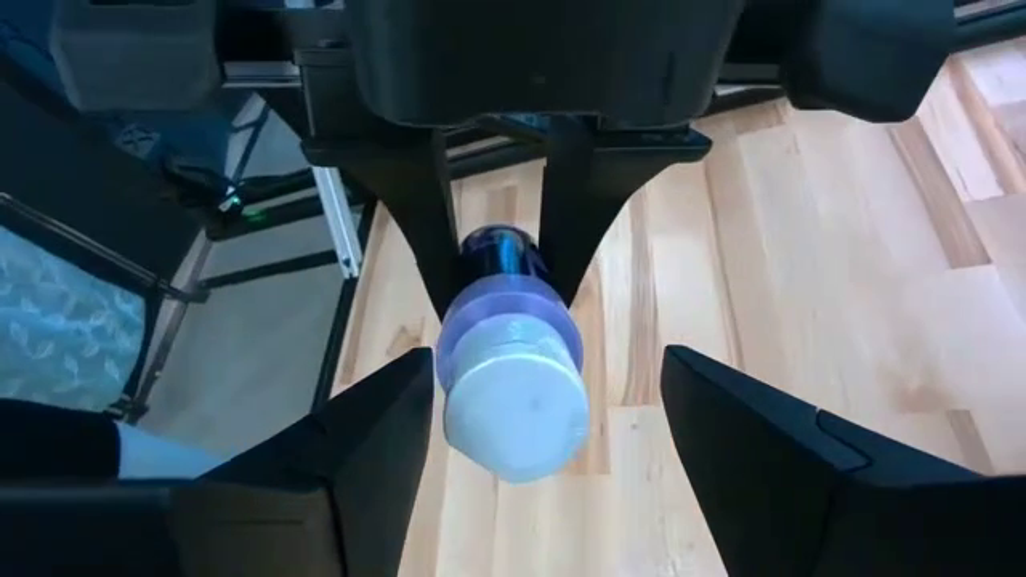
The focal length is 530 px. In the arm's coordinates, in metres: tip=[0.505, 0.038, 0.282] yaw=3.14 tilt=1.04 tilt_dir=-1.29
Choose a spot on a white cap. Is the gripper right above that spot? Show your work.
White cap: at (513, 420)
Going straight down, the gripper lands at: (561, 371)
Error right in the image: about -0.006 m
Error up in the image: about -0.013 m
Image right, in the arm's axes = (cos(yaw), sin(yaw)) = (cos(3.14), sin(3.14)) = (-1.000, 0.002)
Image up, in the arm's axes = (-sin(yaw), cos(yaw)) = (-0.002, -1.000)
Move = error right * image right + error up * image up = -0.006 * (-1.000, 0.002) + (-0.013) * (-0.002, -1.000) = (0.006, 0.013) m
Goal = tip + move = (0.505, 0.038) + (0.006, 0.013) = (0.511, 0.051) m
Length of the move = sqrt(0.006^2 + 0.013^2) = 0.014 m
Lined up (within 0.02 m)? 0.014 < 0.02, so yes
